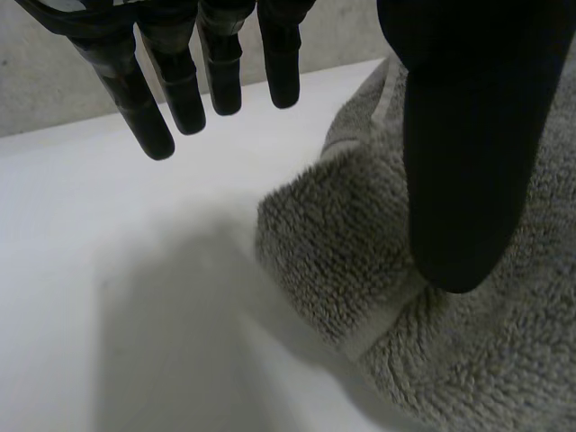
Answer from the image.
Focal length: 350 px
> How far does point (79, 148) lie from the point of view of this shot? No need to be exact.
about 497 mm
> farther from camera: point (316, 13) or point (61, 59)?
point (316, 13)
> depth of point (118, 118)
No need to be exact.
about 584 mm
